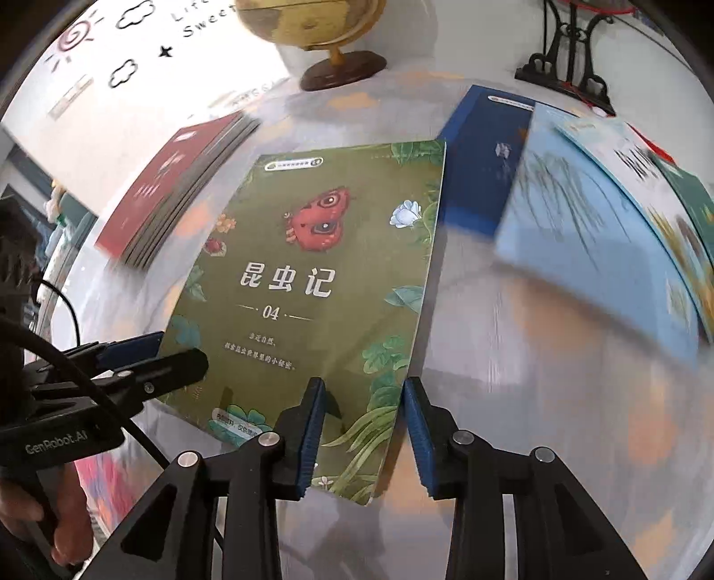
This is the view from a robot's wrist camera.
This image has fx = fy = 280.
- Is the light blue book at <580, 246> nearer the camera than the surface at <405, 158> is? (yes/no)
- Yes.
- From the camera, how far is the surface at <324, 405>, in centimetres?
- 11.0 cm.
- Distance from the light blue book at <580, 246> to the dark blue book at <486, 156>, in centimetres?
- 9.2 cm.
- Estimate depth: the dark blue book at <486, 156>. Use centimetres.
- 15.4 cm.
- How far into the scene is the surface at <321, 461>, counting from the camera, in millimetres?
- 110 mm.
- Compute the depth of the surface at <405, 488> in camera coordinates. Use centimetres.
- 10.4 cm.
